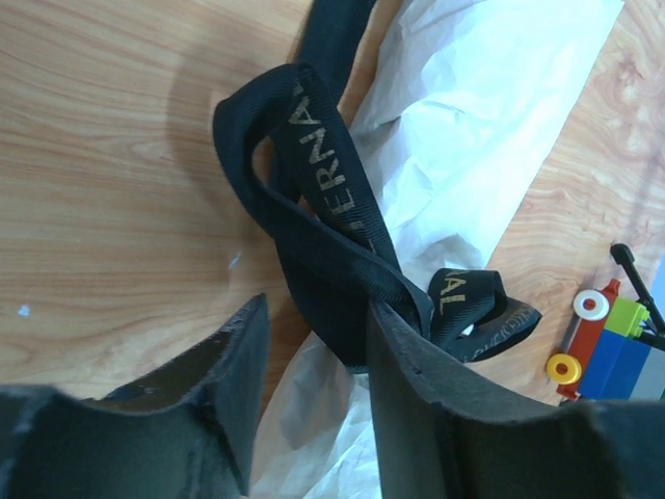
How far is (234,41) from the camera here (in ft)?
0.440

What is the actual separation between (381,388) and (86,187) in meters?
0.095

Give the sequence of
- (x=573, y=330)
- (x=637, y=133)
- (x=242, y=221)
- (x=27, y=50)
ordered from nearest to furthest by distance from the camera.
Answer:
(x=27, y=50) → (x=242, y=221) → (x=637, y=133) → (x=573, y=330)

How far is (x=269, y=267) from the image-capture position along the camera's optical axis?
0.554ft

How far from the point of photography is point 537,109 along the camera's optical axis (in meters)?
0.176

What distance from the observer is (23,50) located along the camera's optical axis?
101 millimetres

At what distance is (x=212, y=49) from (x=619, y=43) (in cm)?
31.9

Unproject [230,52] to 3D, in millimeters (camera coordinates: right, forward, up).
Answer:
(-31, 134, 59)

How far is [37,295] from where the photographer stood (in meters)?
0.118

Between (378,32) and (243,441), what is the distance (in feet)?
0.487

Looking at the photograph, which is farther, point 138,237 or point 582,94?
point 582,94

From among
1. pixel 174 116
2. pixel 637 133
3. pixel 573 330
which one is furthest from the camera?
pixel 573 330

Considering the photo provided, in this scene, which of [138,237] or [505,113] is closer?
[138,237]

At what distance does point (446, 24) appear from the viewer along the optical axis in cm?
14.3

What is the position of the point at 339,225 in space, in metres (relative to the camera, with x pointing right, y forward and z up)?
(0.002, 0.133, 0.007)

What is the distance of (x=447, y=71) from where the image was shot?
0.146 metres

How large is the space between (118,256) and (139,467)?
93 mm

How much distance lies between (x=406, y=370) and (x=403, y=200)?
81 millimetres

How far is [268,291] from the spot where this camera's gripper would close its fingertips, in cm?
3.0

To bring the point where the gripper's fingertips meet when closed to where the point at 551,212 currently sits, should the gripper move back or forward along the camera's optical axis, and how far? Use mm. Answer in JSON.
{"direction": "forward", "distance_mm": 180}

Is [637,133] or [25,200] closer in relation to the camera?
[25,200]

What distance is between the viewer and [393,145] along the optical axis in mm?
148

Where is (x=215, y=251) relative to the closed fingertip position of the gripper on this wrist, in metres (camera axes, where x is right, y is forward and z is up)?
(-0.034, 0.002, 0.018)

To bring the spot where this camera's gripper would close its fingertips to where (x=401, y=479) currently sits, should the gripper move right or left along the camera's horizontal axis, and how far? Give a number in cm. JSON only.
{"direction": "right", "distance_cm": 1.9}

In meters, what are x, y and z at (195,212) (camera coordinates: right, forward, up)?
(-0.044, 0.142, 0.012)

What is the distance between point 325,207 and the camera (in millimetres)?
131
